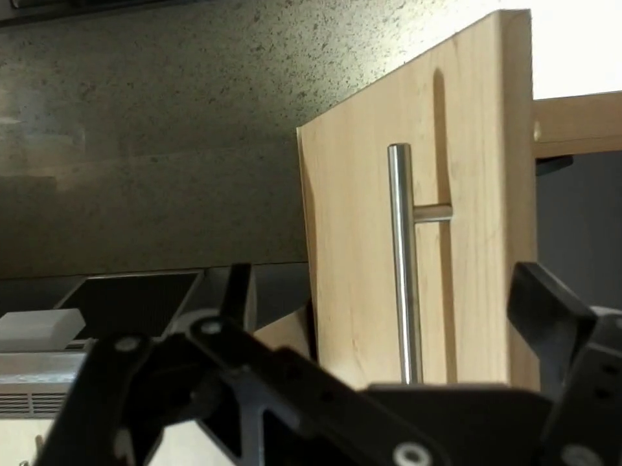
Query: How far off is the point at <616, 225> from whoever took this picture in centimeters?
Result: 61.9 cm, roughly.
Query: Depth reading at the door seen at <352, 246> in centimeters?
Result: 44.0 cm from the camera.
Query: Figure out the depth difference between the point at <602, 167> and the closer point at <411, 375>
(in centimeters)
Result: Depth difference is 33.8 cm.
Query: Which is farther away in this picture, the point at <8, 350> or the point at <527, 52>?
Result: The more distant is the point at <8, 350>.
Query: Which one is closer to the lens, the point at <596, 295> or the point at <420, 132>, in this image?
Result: Looks like the point at <420, 132>.
